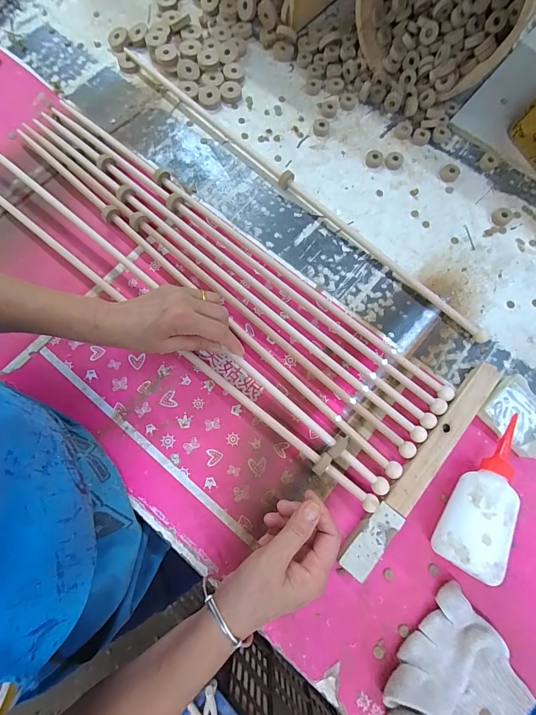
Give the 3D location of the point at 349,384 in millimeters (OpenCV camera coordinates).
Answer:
(103, 34, 392)

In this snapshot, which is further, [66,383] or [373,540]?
[66,383]

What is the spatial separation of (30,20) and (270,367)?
74.3cm

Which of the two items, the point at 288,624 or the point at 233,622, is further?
the point at 288,624

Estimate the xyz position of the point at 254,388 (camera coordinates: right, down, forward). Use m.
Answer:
(-0.017, 0.039, 0.391)

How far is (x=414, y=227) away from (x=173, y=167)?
0.370 m

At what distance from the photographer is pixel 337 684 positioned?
317 millimetres

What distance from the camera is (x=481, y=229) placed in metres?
0.450

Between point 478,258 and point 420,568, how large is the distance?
0.407 meters

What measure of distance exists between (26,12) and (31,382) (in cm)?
67.2

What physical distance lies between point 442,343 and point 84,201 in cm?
53.7

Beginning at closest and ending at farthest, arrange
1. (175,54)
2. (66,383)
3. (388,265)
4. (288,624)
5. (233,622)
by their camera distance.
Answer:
(233,622) → (288,624) → (66,383) → (388,265) → (175,54)

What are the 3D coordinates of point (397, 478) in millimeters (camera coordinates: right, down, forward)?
(148, 139, 355)

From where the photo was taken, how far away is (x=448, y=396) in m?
0.380

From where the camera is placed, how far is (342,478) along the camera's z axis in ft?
1.144

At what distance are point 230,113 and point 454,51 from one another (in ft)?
1.129

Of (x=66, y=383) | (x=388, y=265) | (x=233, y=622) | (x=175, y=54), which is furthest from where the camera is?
(x=175, y=54)

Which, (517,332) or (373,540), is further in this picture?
(517,332)

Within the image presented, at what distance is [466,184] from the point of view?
466 millimetres

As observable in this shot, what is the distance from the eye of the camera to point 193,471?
0.367 meters

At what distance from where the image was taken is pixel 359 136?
48.7 centimetres

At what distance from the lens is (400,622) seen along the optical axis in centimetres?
33.2

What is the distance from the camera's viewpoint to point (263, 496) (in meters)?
0.360
